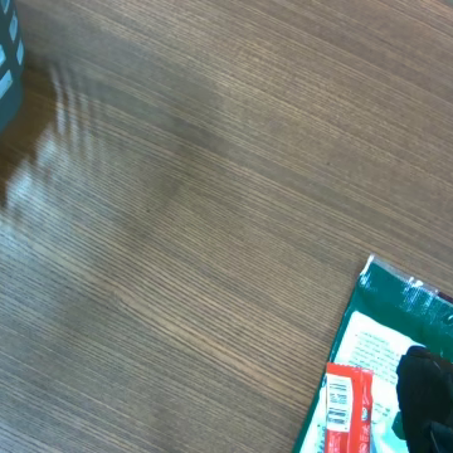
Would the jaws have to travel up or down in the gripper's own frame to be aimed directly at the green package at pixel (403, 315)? For pointing at the green package at pixel (403, 315), the required vertical shift in the end effector's frame is down.
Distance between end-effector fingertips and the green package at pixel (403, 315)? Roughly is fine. The separation between the fingertips and the green package at pixel (403, 315) measures 25 cm.
